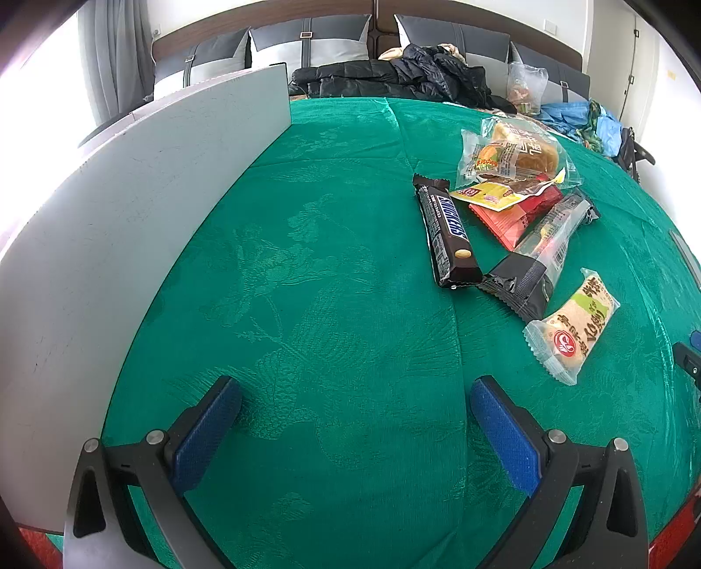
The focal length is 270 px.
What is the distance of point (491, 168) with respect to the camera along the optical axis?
0.179 metres

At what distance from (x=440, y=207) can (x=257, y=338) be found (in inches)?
5.17

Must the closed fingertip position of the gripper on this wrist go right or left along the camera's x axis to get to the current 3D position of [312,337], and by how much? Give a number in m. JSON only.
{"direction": "left", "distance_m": 0.019}

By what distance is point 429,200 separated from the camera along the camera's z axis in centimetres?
16.6

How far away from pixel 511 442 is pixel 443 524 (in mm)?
44

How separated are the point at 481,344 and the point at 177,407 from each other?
151 mm

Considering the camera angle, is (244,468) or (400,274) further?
(400,274)

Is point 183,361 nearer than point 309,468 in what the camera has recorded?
No

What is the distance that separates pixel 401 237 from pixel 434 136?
0.706 feet

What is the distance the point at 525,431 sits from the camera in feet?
0.215

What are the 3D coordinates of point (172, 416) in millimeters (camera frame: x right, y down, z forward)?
(-86, 55, 98)

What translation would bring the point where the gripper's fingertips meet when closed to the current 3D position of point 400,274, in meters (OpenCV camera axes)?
(0.026, -0.049, 0.017)

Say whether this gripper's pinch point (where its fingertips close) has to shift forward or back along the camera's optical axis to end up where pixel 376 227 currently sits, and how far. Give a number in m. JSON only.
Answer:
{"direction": "forward", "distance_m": 0.041}

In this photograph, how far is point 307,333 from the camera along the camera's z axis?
0.127 metres

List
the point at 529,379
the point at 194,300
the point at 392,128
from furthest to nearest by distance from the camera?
the point at 392,128 → the point at 194,300 → the point at 529,379

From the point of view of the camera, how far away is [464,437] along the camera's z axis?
96mm

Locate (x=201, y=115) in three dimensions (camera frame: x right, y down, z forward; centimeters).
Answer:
(-11.2, -13.6, 13.9)

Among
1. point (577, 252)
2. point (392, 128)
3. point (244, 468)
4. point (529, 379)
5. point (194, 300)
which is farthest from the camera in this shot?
point (392, 128)

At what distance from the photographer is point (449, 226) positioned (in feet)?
0.477

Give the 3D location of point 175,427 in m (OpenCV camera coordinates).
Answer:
(-0.059, 0.042, 0.067)

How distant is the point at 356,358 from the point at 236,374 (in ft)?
0.185

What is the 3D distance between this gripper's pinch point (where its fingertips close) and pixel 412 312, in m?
0.041

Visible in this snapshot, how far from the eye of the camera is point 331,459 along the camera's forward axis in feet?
0.304

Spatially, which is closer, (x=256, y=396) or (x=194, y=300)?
(x=256, y=396)

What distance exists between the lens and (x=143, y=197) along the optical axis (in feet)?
0.368

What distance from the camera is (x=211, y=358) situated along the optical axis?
11.8 cm

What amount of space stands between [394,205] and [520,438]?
167 millimetres
